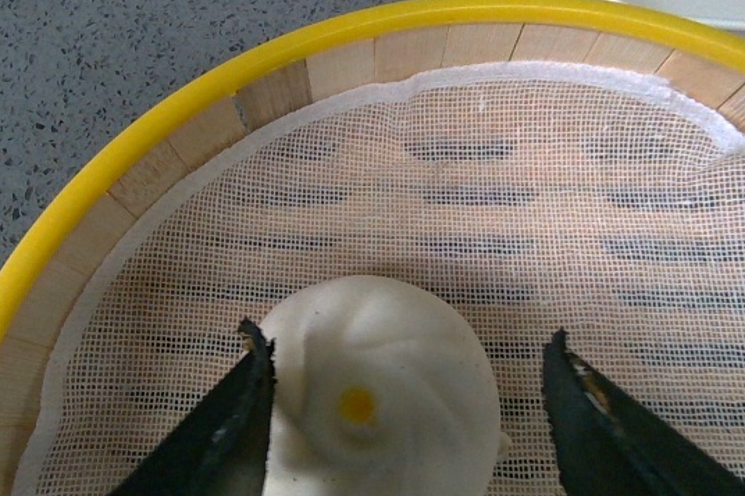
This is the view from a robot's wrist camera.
sideways and up-down fingertip shift to the bun near 374,418:
Left 5 mm, down 6 mm
the bun near 374,418 distance from lens:
98 mm
